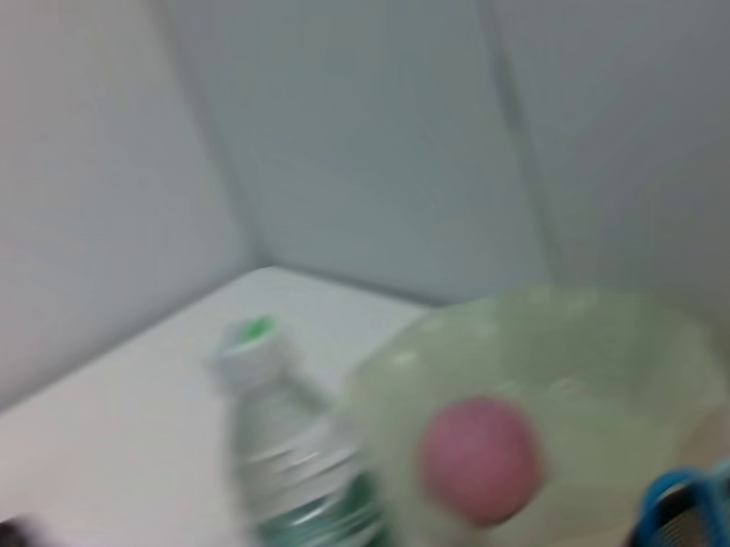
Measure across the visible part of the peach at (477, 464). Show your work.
Physical size ≈ 6.1 cm
Opposite edges: (449, 508), (514, 410)
Size in pixels = √((514 − 449)² + (508 − 410)²) = 118 px
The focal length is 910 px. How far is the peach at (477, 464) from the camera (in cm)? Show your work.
Distance = focal length × physical size ÷ size in pixels = 910 × 6.1 ÷ 118 = 47.0 cm
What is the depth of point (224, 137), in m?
0.870
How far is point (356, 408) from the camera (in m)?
0.550
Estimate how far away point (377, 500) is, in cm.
38.9
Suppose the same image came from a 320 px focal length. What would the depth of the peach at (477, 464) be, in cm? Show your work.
Distance = focal length × physical size ÷ size in pixels = 320 × 6.1 ÷ 118 = 16.5 cm
